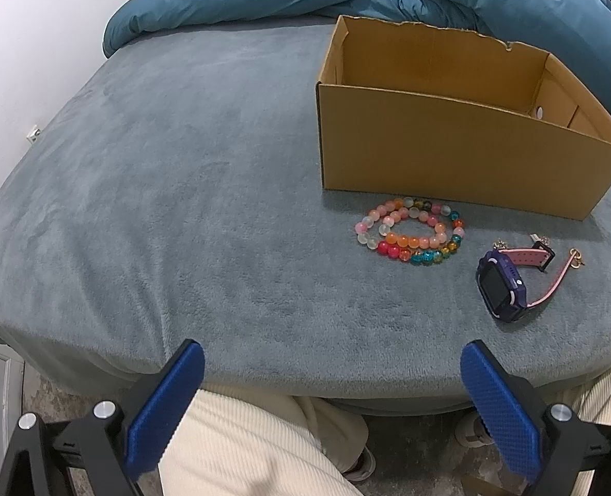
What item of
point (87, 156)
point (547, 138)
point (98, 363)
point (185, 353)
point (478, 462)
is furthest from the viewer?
point (478, 462)

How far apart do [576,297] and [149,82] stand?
0.709 m

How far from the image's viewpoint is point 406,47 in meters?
0.340

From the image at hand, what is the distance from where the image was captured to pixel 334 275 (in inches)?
9.84

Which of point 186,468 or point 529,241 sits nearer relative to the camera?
point 186,468

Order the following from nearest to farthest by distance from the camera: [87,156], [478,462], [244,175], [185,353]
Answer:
[185,353] < [244,175] < [87,156] < [478,462]

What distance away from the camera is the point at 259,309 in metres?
0.240

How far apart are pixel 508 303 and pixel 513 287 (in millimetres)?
13

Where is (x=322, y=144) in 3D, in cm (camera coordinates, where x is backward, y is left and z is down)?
(-25.2, -1.3, -8.5)

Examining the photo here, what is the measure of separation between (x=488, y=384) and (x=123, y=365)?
270 mm

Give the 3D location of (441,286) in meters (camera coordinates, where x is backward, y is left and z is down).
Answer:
(-0.235, -0.108, 0.030)

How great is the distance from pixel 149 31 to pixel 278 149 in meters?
0.747

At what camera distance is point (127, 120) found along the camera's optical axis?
0.417m

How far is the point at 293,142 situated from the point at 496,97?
11.86 inches

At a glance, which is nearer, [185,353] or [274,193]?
[185,353]

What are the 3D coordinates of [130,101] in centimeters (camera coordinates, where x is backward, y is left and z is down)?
(-45.7, 31.0, -25.7)

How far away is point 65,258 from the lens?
0.273m

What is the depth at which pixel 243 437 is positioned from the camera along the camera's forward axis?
8.57 inches

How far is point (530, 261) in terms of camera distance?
231 millimetres

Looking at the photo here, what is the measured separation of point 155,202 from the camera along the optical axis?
12.08 inches

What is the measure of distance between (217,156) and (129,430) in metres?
0.323

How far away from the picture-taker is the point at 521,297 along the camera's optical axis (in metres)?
0.189
